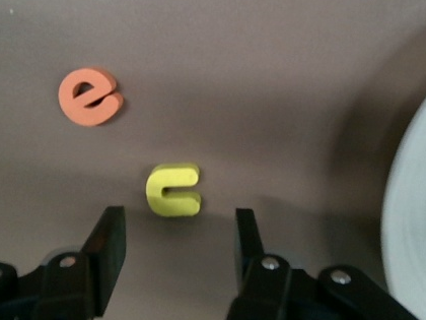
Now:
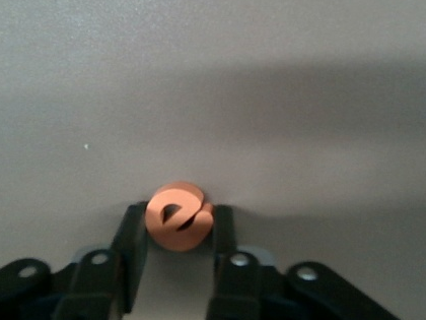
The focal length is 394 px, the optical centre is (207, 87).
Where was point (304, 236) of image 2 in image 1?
[191, 140]
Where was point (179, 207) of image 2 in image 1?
[91, 87]
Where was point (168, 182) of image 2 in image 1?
[88, 66]
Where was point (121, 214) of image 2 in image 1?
[39, 84]
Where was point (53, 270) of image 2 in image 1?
on the gripper
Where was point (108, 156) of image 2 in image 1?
[40, 30]
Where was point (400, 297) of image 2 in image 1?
[253, 207]
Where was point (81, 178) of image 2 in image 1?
[11, 43]
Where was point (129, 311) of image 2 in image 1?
on the gripper
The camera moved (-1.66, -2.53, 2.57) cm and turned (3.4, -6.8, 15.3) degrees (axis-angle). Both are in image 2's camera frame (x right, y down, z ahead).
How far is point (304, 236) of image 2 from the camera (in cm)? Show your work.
In image 1: (191, 140)
Lens distortion: small
Without the rotation = (191, 140) rotated by (-3.4, 6.8, -15.3) degrees = (255, 160)
Parallax in y = 160 - 236 = -76 px
Pixels from centre = 160 - 87 = 73 px
Depth = (focal length × move down - pixels from centre × move ahead) / parallax = (394 × (-2.53) - 73 × 2.57) / (-76) = (-996.82 - 187.61) / (-76) = -1184.43 / (-76) = 15.6 cm
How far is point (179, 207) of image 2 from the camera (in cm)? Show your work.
In image 1: (91, 87)
Lens distortion: small
Without the rotation = (91, 87) rotated by (-3.4, 6.8, -15.3) degrees = (146, 134)
Parallax in y = 134 - 207 = -73 px
Pixels from centre = 134 - 87 = 47 px
Depth = (focal length × move down - pixels from centre × move ahead) / parallax = (394 × (-2.53) - 47 × 2.57) / (-73) = (-996.82 - 120.79) / (-73) = -1117.61 / (-73) = 15.3 cm
